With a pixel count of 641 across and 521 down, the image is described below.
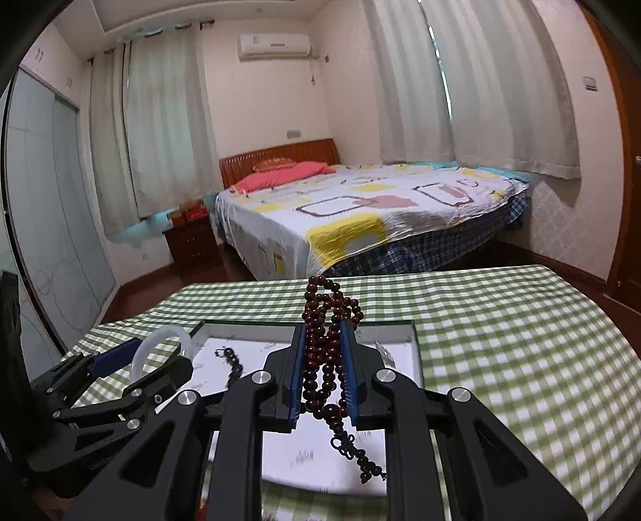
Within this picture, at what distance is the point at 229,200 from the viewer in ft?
5.627

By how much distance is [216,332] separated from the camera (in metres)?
0.370

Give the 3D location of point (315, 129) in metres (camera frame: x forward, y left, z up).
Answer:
(2.596, 0.094, 1.655)

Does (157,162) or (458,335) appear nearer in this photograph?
(458,335)

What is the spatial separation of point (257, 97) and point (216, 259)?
5.974 ft

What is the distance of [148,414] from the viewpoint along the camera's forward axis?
0.081 metres

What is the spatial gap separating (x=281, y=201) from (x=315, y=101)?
7.346 feet

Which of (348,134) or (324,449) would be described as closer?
(324,449)

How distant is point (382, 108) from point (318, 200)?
1.499 metres

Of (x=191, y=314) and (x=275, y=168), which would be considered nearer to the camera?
(x=191, y=314)

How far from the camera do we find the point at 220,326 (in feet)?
1.195

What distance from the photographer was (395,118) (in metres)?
1.708

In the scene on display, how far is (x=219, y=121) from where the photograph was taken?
204.9 centimetres

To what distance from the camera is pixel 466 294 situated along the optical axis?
0.383 metres

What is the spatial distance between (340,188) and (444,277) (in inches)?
30.69

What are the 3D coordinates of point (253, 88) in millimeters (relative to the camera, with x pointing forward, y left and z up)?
(2088, 773, 1977)

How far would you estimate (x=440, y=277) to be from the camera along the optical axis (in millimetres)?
453
